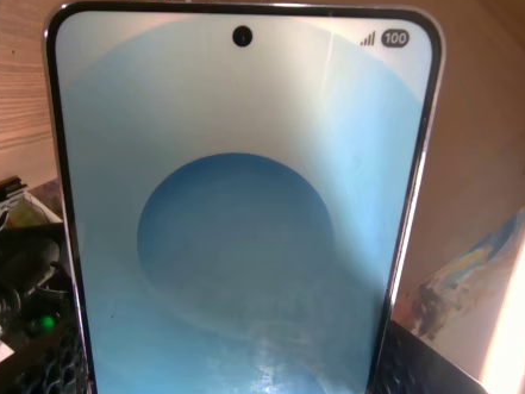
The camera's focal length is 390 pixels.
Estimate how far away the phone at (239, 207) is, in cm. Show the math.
Actual size ≈ 7.1 cm
Edge pixels: (64, 207), (413, 207)
Apparent size = 413 - 64 = 349 px
Depth = focal length × actual size / apparent size = 390 × 7.1 / 349 = 7.9 cm
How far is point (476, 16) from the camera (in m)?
0.740
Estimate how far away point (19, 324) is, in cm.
45.8
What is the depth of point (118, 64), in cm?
7.0
